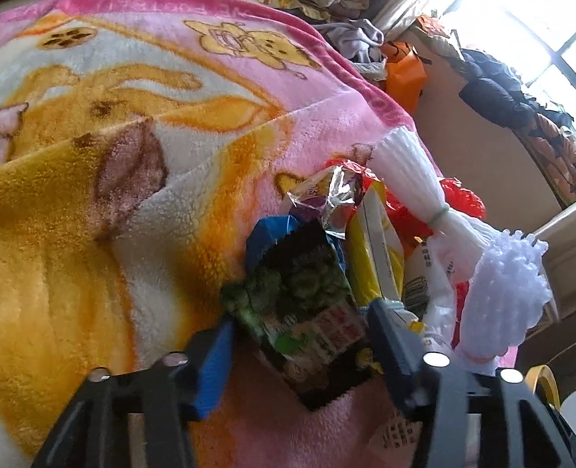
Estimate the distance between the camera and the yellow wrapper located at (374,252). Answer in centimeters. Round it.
16 cm
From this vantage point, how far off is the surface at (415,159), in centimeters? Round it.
17 cm
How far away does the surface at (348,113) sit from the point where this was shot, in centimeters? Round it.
30 cm
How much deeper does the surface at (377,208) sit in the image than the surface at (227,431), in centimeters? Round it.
6 cm
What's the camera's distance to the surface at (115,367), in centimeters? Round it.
9 cm
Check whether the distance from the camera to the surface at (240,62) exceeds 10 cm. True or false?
true
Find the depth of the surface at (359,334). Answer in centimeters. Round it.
11 cm
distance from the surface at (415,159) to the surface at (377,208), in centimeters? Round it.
5 cm
